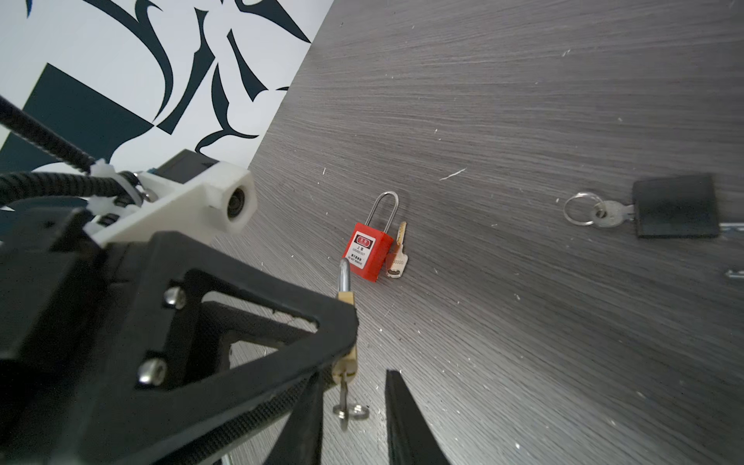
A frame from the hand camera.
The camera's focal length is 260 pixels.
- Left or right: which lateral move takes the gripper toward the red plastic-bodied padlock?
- right
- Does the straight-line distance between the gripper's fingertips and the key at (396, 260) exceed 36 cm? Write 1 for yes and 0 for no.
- 0
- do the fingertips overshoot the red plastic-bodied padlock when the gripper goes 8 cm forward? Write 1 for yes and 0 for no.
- 0
